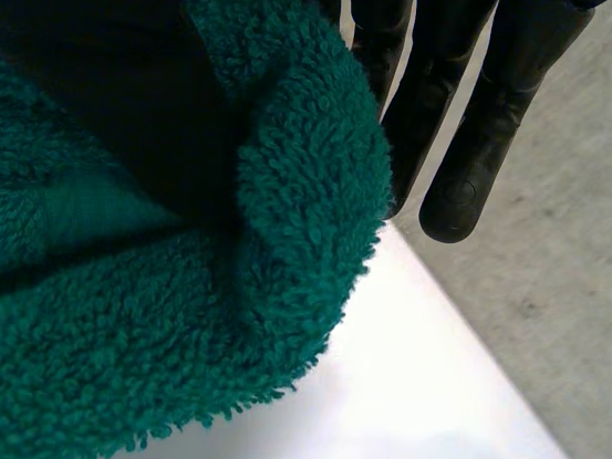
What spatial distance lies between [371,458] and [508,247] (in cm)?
38.8

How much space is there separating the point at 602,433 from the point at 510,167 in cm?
32.6

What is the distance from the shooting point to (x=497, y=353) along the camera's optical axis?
1.796 feet

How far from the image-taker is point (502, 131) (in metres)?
0.118

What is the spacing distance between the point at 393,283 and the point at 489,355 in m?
0.182

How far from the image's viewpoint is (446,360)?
0.434 meters

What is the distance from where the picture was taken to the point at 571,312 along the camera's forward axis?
0.504 metres

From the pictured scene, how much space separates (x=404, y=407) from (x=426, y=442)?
0.027 m

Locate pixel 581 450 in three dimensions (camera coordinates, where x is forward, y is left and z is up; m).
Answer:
(0.485, -0.314, -0.252)

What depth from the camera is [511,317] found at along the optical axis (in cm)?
54.2

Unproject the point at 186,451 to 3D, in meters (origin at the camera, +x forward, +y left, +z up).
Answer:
(0.181, 0.050, -0.092)

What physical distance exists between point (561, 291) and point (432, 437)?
0.987 ft

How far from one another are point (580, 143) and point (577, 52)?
11.5 centimetres

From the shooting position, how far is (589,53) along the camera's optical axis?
20.33 inches

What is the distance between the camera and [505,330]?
1.788ft

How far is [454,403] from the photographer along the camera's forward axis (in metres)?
0.379

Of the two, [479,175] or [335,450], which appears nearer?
[479,175]

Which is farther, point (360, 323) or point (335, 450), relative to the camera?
point (360, 323)

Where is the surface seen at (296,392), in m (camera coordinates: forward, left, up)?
(0.249, 0.006, -0.093)

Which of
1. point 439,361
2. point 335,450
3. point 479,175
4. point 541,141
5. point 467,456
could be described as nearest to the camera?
point 479,175

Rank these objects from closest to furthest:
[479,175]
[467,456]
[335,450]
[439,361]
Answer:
[479,175] → [335,450] → [467,456] → [439,361]

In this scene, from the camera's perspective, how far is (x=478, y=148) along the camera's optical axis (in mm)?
119

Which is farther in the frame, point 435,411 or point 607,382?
point 607,382
